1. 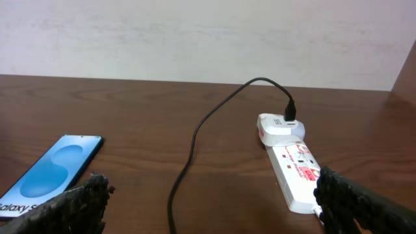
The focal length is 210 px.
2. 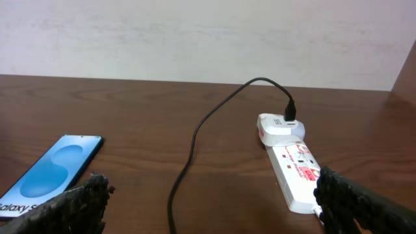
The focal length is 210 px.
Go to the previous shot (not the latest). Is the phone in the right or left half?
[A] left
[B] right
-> [A] left
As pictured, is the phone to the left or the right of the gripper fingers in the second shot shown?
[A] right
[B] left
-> [B] left
